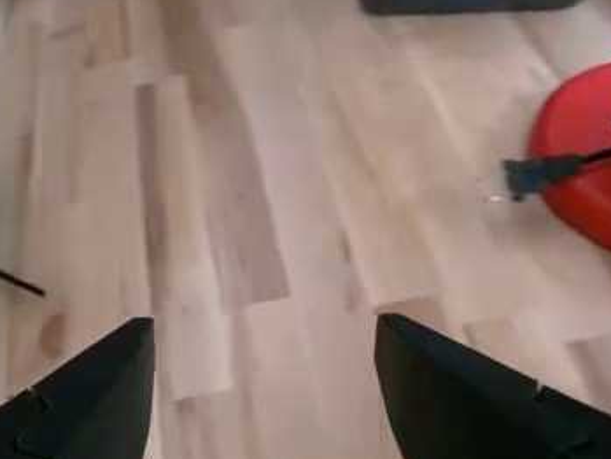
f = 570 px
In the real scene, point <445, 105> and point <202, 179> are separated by 184 mm, point to point.
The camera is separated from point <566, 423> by 69 mm.
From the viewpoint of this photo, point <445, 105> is 431 mm away.
